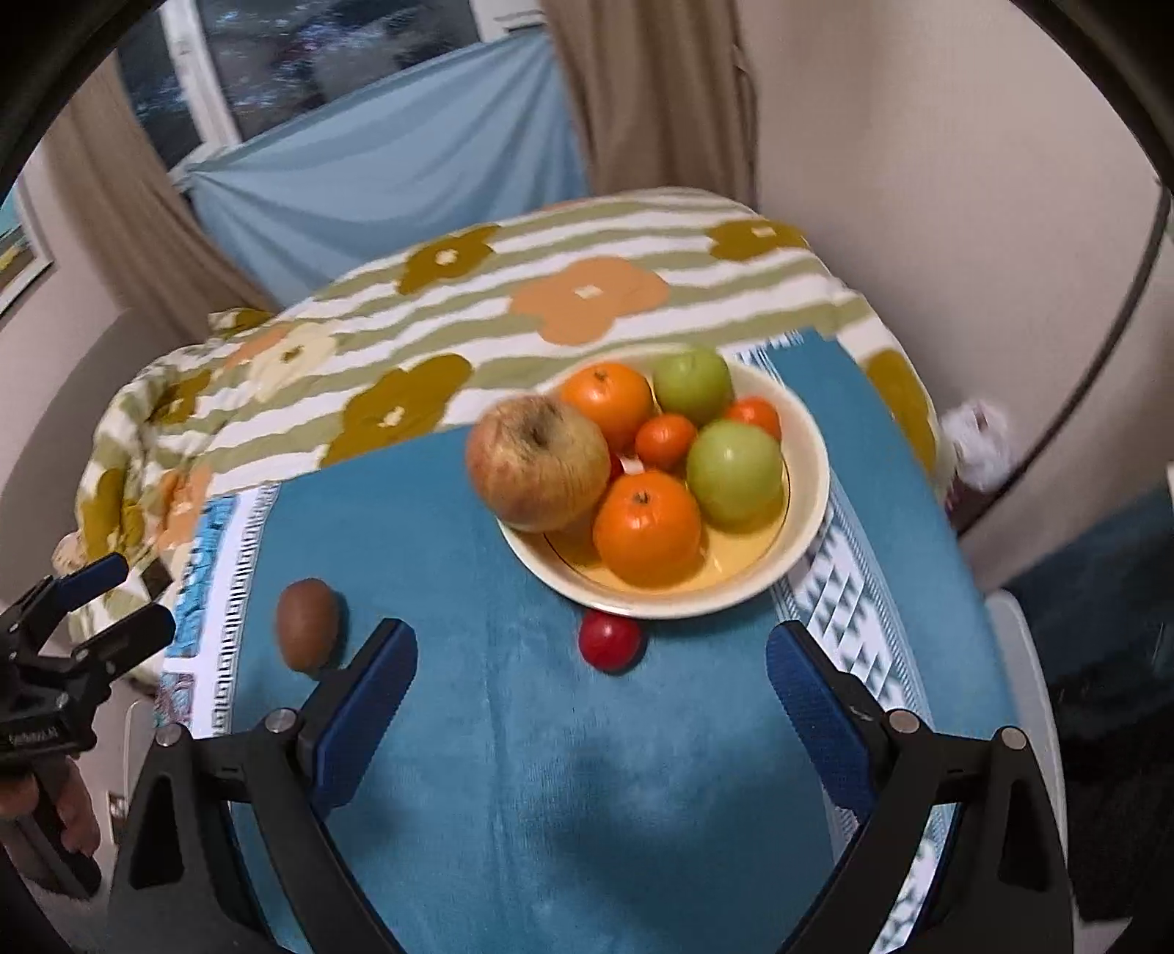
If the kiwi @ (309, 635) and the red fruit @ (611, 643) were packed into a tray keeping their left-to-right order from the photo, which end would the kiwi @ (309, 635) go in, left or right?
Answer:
Left
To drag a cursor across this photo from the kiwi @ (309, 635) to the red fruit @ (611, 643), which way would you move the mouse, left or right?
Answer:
Right
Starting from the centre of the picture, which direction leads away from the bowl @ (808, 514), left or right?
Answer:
Left
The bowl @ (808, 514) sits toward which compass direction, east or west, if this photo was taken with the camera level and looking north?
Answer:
East
